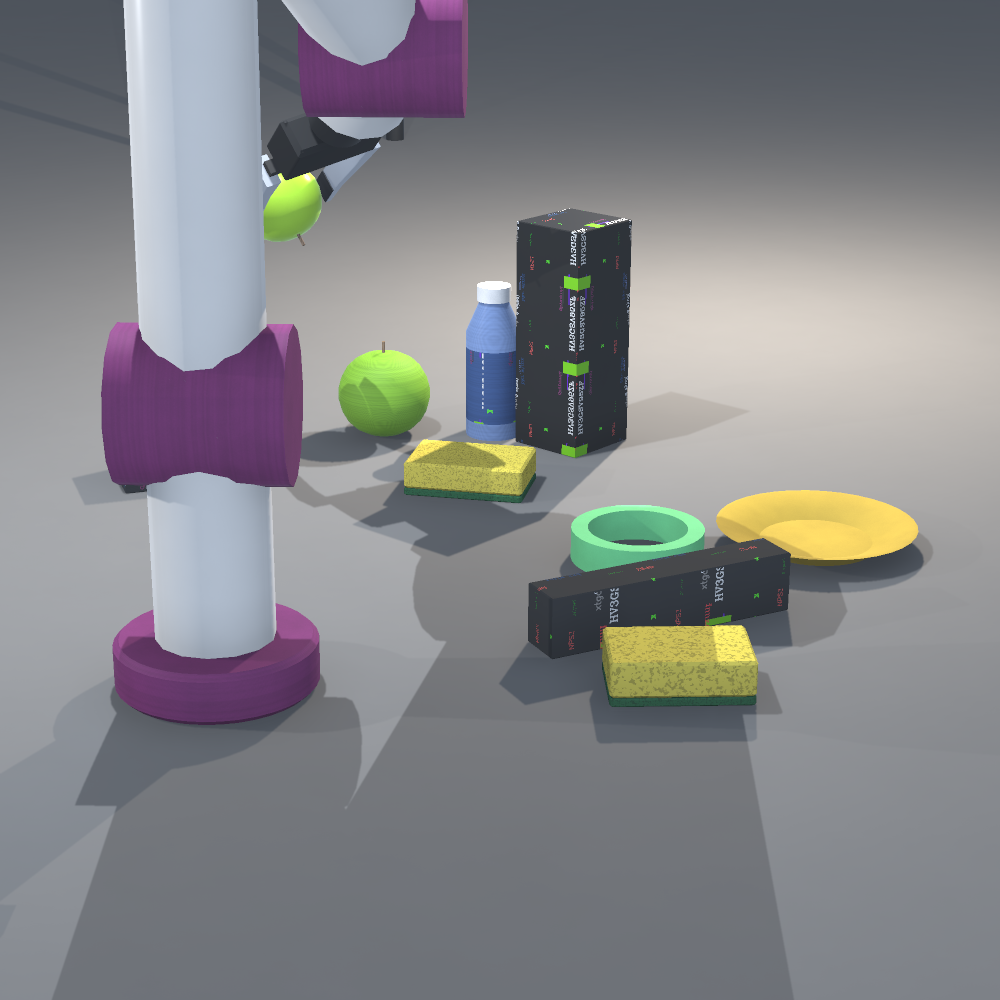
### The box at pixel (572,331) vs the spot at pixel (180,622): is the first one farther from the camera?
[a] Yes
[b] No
[a] Yes

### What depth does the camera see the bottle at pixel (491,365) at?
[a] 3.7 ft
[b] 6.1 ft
[b] 6.1 ft

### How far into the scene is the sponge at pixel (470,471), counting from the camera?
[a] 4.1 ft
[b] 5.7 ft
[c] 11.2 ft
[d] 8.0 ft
[b] 5.7 ft

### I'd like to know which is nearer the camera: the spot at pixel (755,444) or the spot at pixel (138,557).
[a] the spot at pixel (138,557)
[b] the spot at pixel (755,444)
[a] the spot at pixel (138,557)

